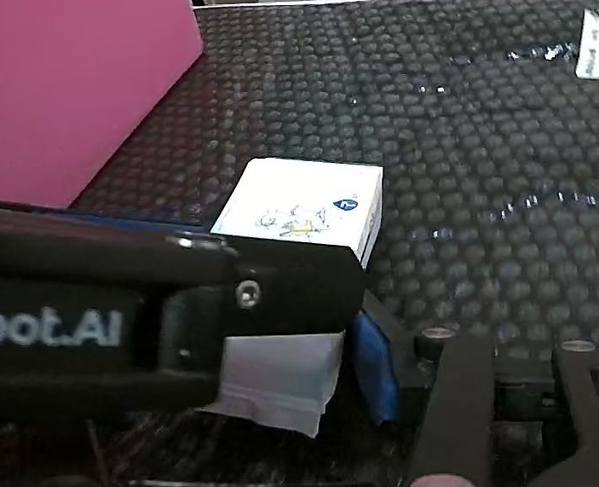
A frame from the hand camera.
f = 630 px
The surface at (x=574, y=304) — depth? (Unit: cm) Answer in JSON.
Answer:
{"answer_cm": 15.9}
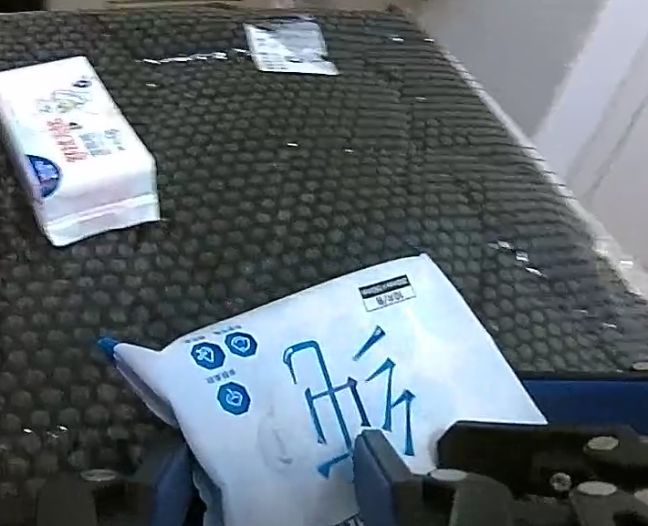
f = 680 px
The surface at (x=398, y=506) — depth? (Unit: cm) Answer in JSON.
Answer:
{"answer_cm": 11.3}
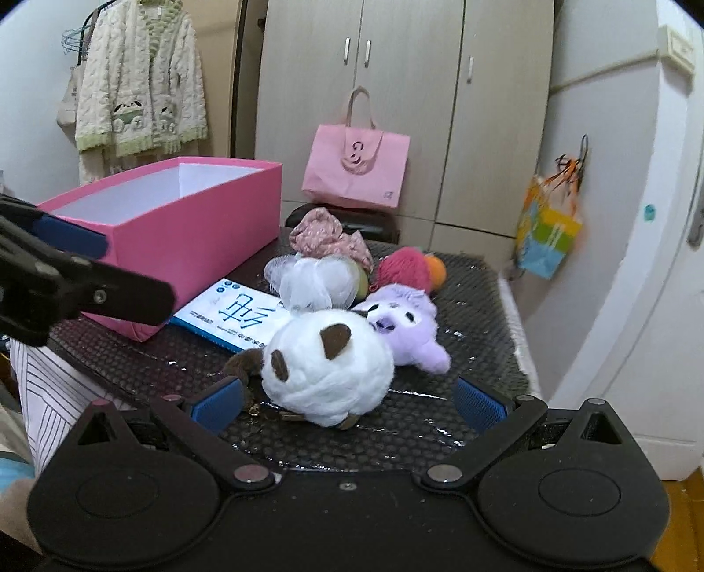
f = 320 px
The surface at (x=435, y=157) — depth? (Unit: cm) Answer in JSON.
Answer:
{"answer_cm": 103.7}
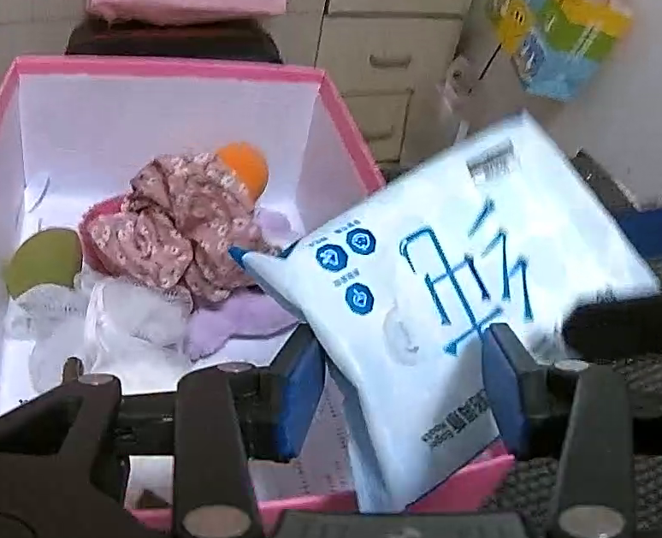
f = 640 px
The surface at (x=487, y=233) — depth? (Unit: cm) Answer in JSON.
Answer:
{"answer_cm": 18.0}
